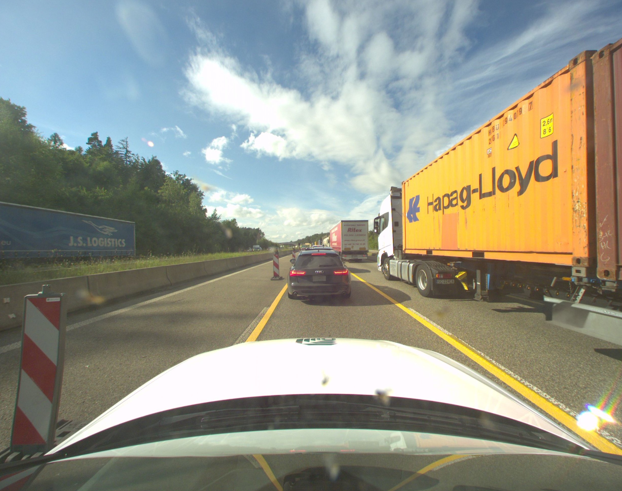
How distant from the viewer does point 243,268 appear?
17.9m

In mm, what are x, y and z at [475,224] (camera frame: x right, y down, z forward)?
(3325, -421, 4923)

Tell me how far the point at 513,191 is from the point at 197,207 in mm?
60667

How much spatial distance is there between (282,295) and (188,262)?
24.3 feet

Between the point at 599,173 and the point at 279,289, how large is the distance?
26.0 ft

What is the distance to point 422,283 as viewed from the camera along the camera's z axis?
7518 mm

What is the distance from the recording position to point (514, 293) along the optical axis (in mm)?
6680

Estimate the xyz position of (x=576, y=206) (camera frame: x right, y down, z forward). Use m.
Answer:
(3.32, -0.48, 3.04)

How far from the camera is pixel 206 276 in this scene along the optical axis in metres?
13.5

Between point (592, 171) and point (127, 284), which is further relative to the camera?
point (127, 284)

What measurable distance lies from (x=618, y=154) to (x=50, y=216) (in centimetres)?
2456

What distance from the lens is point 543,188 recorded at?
3.48 metres

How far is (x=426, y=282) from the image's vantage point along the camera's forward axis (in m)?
7.48

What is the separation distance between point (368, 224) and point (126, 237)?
73.3 feet

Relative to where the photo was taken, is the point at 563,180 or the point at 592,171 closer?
the point at 592,171

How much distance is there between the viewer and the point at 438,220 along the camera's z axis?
21.1ft

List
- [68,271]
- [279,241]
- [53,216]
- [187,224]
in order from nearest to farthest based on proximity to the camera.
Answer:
[68,271] → [279,241] → [53,216] → [187,224]

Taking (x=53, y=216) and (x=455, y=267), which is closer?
(x=455, y=267)

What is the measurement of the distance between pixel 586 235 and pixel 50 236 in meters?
24.3

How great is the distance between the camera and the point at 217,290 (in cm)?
892

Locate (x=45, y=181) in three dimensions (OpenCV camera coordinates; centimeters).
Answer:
(-2739, -648, 2541)

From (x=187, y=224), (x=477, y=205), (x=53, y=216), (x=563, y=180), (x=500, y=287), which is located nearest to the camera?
(x=563, y=180)

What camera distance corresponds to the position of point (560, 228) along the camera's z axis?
10.6ft
